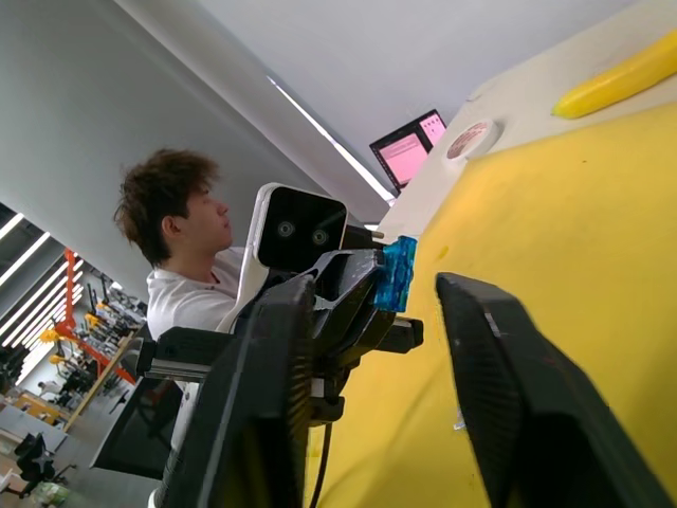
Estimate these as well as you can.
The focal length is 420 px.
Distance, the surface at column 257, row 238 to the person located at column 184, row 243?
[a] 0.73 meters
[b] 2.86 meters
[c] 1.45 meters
[a] 0.73 meters
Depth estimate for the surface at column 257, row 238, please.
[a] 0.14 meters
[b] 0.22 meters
[b] 0.22 meters
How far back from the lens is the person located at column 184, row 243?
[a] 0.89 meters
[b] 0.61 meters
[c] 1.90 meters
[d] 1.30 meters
[a] 0.89 meters
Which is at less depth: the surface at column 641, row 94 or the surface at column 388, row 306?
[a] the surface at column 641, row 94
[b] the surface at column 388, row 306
[b] the surface at column 388, row 306
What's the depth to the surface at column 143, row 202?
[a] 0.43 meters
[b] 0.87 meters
[b] 0.87 meters
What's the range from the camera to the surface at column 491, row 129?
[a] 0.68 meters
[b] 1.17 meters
[a] 0.68 meters
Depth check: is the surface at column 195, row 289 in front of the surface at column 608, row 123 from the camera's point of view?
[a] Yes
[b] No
[b] No
